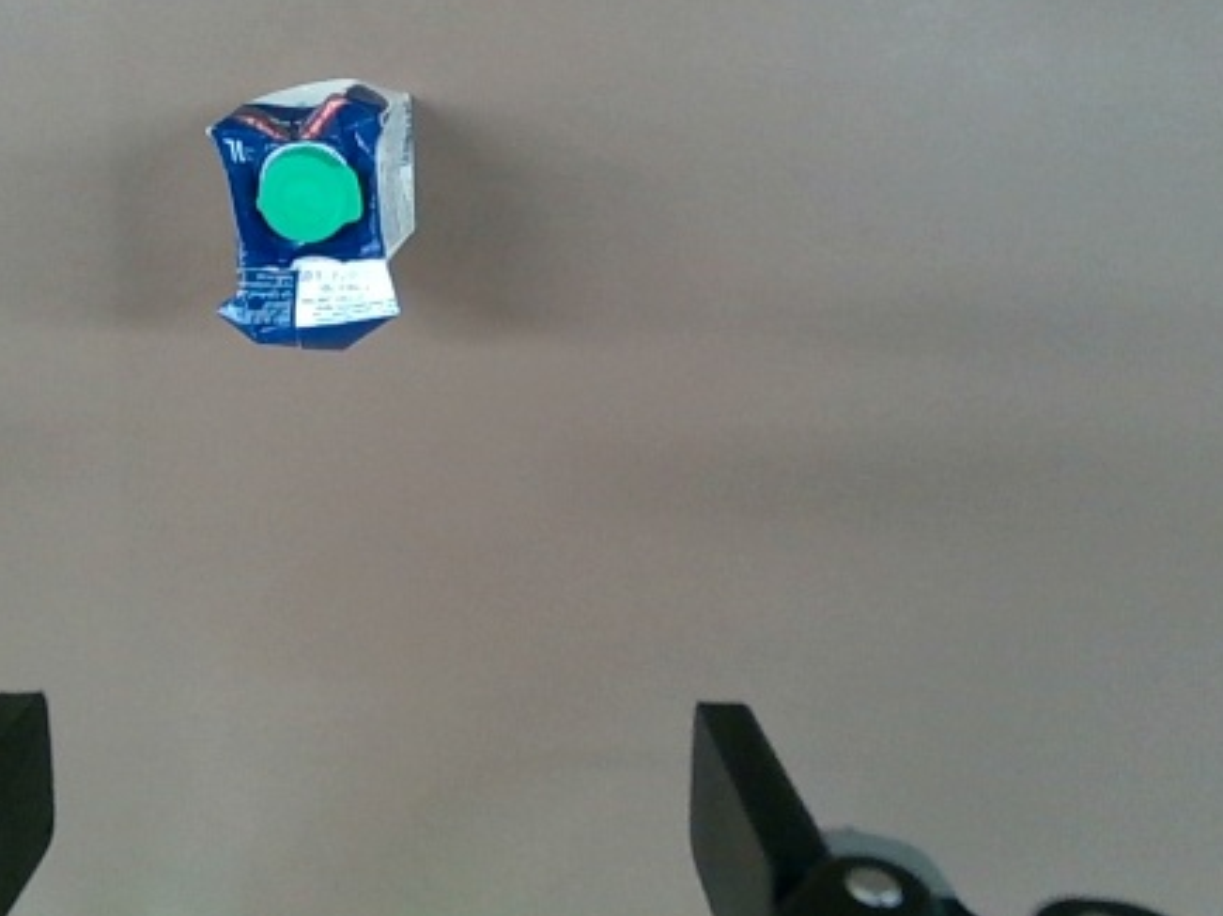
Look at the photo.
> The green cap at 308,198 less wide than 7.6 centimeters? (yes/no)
yes
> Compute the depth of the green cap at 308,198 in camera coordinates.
The distance from the camera to the green cap at 308,198 is 14.3 inches.
